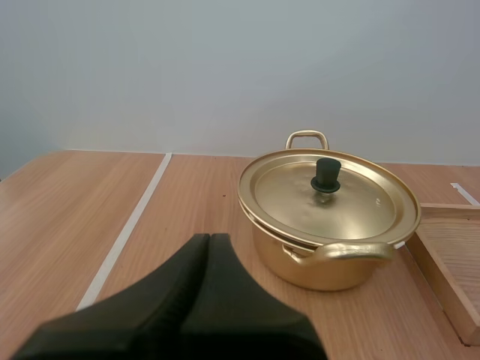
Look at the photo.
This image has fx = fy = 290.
the gold pot, width
Answer in centimeters.
Answer: 16.4
the depth at the gold lid? Answer in centimeters.
Answer: 26.7
Checking: how far is the gold pot from my camera right now? Answer in centimeters.
Answer: 25.7
